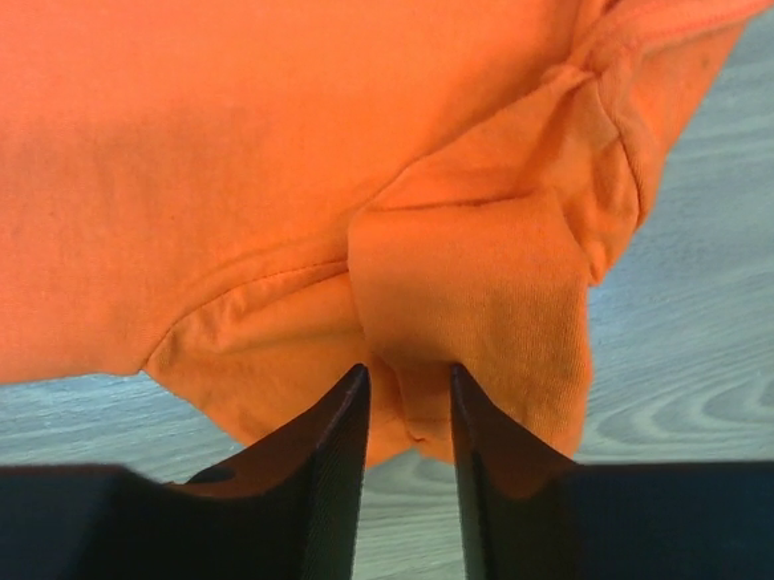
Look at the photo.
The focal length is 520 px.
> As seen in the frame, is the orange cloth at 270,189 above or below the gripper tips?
above
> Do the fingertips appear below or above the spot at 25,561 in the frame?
above
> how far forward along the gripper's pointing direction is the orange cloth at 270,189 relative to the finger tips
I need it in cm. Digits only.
3.6
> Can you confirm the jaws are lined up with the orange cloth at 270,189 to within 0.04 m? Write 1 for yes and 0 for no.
0
